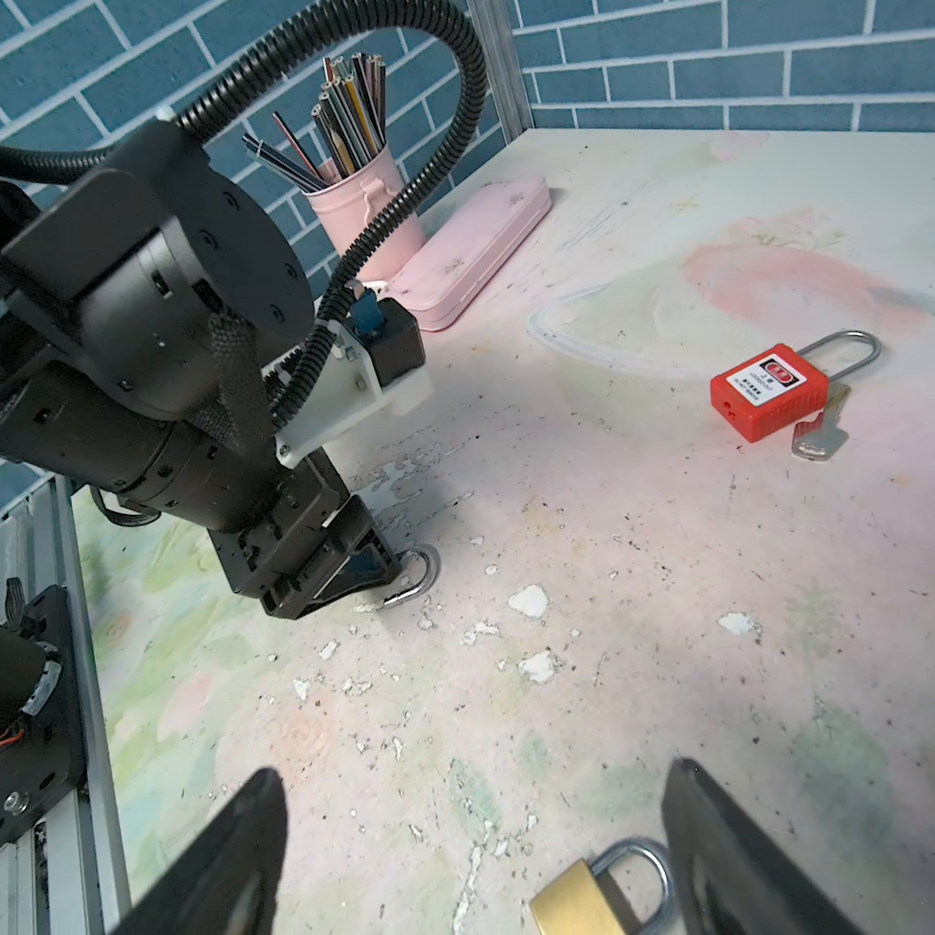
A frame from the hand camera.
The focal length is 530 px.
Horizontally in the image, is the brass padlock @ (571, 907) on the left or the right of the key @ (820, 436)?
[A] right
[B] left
B

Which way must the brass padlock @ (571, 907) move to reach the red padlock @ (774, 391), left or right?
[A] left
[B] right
B

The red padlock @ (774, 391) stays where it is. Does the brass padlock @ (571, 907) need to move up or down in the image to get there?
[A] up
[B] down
A

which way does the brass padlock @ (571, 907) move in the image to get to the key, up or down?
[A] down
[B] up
B

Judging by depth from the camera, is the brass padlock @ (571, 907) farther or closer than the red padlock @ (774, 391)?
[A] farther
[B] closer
B

